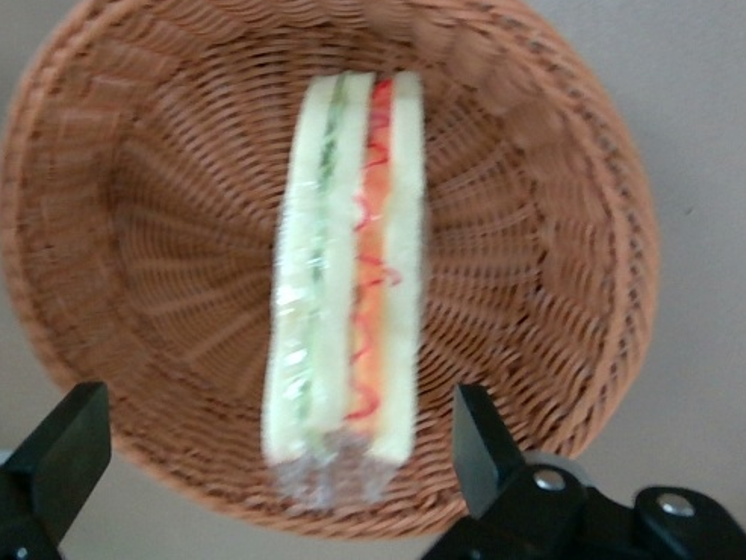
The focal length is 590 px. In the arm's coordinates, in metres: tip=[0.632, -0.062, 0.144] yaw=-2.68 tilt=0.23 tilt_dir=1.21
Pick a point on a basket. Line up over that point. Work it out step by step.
Basket: at (70, 227)
Spot straight below the gripper: (312, 322)
Offset right in the image ≈ -0.140 m
Offset up in the image ≈ -0.001 m
Image right, in the arm's axes = (cos(yaw), sin(yaw)) = (cos(-2.68), sin(-2.68)) = (-0.895, -0.445)
Image up, in the arm's axes = (-sin(yaw), cos(yaw)) = (0.445, -0.895)
Move = offset right · image right + offset up · image up = -0.140 · (-0.895, -0.445) + (-0.001) · (0.445, -0.895) = (0.125, 0.063) m
New position = tip + move = (0.632, -0.062) + (0.125, 0.063) = (0.757, 0.001) m
Length of the move = √(0.125² + 0.063²) = 0.140 m
Lined up already (within 0.02 m)? 0.140 ≥ 0.02, so no
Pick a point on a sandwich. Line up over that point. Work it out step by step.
Sandwich: at (350, 288)
Spot straight below the gripper: (312, 322)
Offset right in the image ≈ 0.011 m
Offset up in the image ≈ 0.009 m
Image right, in the arm's axes = (cos(yaw), sin(yaw)) = (cos(-2.68), sin(-2.68)) = (-0.895, -0.445)
Image up, in the arm's axes = (-sin(yaw), cos(yaw)) = (0.445, -0.895)
Move = offset right · image right + offset up · image up = 0.011 · (-0.895, -0.445) + 0.009 · (0.445, -0.895) = (-0.006, -0.013) m
New position = tip + move = (0.632, -0.062) + (-0.006, -0.013) = (0.626, -0.075) m
Length of the move = √((-0.006)² + (-0.013)²) = 0.014 m
Lined up already (within 0.02 m)? 0.014 < 0.02, so yes
